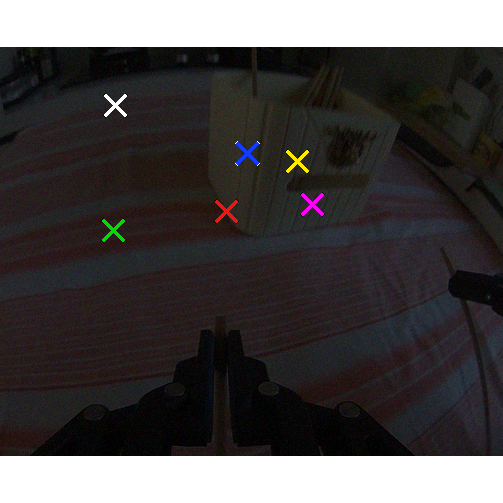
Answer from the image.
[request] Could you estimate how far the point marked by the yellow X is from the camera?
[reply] Estimated at 0.189 m.
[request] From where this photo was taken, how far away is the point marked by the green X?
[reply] It's roughly 0.217 m from the lens.
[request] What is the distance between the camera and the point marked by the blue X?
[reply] It's 0.189 m away.
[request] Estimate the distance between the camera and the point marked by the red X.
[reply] Around 0.253 m.
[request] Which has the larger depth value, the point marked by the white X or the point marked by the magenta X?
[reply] That would be the point marked by the white X.
